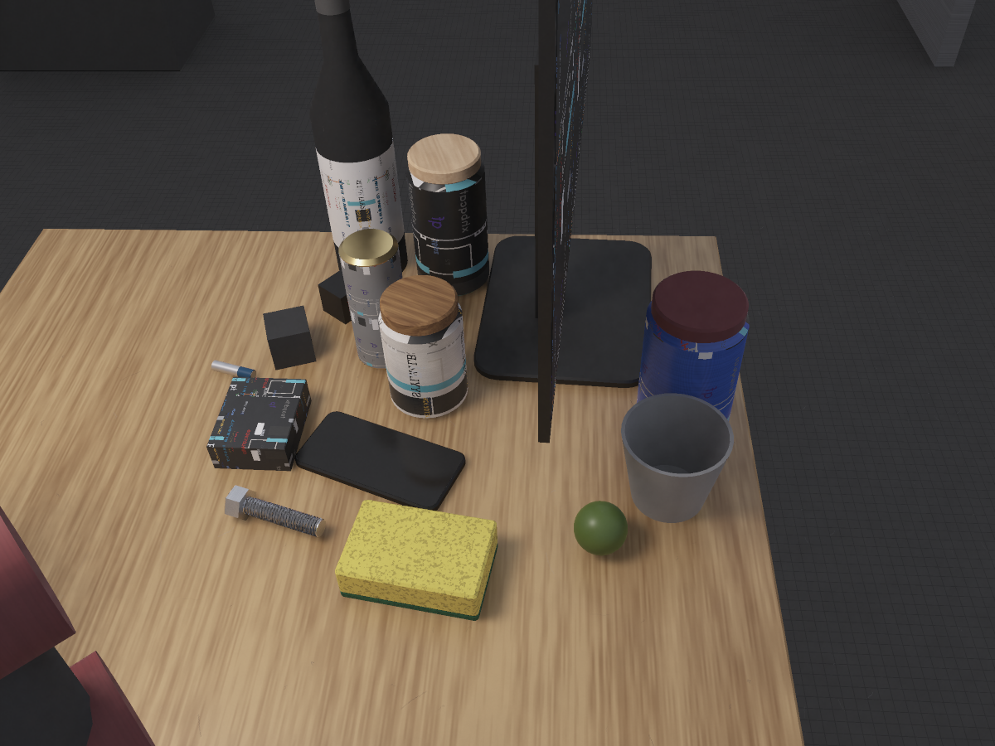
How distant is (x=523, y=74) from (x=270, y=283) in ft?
6.37

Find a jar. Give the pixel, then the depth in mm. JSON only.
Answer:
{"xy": [424, 346], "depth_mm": 788}

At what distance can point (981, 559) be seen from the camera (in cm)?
152.9

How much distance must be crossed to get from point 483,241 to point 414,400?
20.4cm

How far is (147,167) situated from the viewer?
2.45 m

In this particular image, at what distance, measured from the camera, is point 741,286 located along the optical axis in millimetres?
2038

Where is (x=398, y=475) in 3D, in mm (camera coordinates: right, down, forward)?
(-85, 88, 801)

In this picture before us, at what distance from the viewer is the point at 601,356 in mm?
895

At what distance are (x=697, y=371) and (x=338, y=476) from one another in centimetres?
31.5

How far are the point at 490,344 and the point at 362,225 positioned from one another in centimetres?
18.0

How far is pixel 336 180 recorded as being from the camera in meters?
0.91

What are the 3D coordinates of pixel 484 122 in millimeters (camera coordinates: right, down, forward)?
(-35, -688, 2564)

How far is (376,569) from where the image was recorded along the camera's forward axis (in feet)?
2.31

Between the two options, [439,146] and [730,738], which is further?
[439,146]

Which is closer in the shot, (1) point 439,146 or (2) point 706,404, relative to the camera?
(2) point 706,404

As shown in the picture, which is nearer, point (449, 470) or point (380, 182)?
point (449, 470)

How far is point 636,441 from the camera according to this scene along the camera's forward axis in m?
0.78

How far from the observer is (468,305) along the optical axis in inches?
38.16
